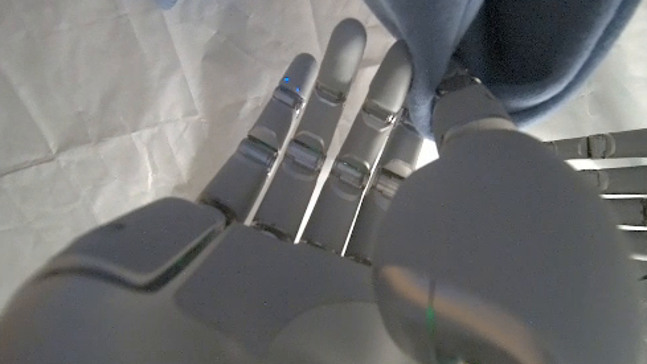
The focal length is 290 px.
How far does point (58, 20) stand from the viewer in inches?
18.23

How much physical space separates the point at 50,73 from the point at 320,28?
43.2 centimetres

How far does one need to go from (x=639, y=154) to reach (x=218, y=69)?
523mm

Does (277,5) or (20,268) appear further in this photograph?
(20,268)

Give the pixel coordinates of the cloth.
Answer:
(529, 7)

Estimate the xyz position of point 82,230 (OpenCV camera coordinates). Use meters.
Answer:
(-0.456, 0.085, 0.583)

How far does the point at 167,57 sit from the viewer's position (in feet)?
1.64

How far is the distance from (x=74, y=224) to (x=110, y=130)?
193 mm

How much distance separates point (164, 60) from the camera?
0.50 metres

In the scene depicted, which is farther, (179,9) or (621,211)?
(179,9)

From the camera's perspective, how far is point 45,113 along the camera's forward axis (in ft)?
1.63

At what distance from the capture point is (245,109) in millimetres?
504

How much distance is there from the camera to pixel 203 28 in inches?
19.45

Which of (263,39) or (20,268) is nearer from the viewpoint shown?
(263,39)

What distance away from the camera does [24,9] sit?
45.1cm

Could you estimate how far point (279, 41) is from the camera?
0.48 meters

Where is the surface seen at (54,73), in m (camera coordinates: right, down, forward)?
(-0.424, -0.160, 0.483)

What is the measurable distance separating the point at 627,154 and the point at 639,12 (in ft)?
1.85
